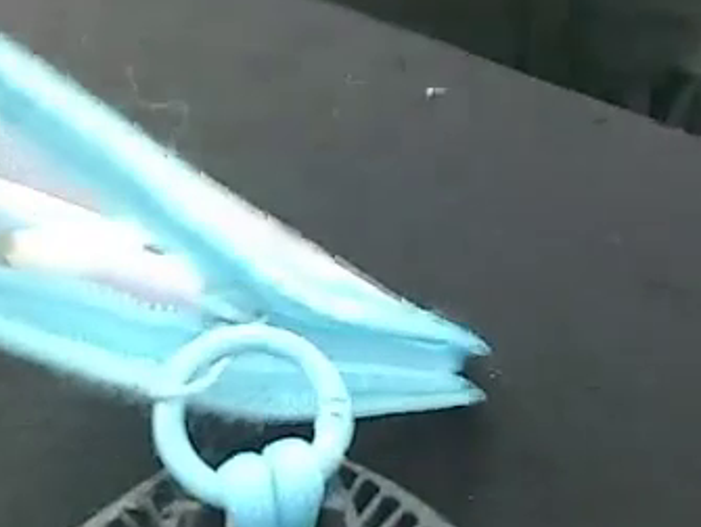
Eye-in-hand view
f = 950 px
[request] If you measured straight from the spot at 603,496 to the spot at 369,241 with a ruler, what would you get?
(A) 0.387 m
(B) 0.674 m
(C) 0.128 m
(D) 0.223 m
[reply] C
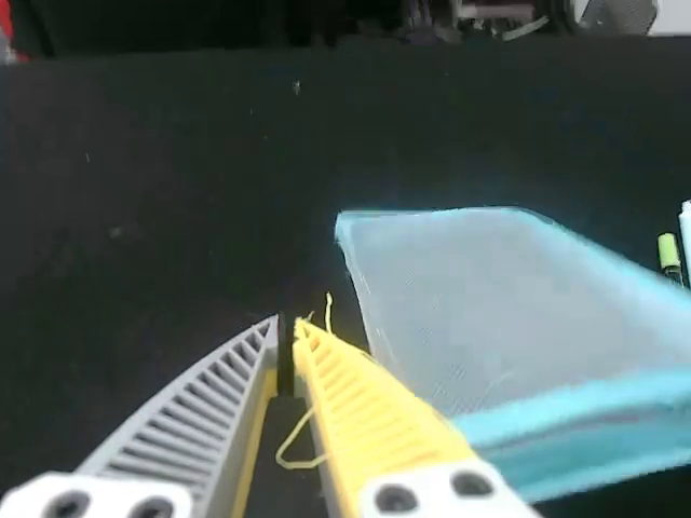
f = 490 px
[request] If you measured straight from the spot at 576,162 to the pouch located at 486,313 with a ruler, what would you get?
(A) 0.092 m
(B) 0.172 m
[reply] B
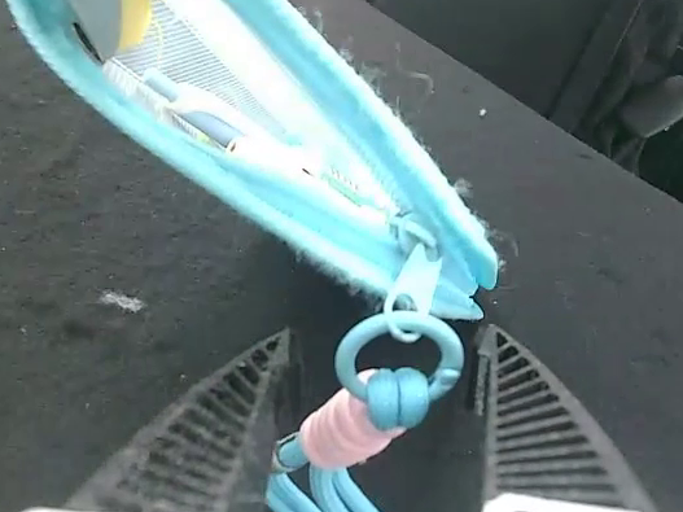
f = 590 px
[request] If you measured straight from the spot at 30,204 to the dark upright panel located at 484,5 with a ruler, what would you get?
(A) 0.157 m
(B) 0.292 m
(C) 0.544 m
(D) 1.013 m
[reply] C
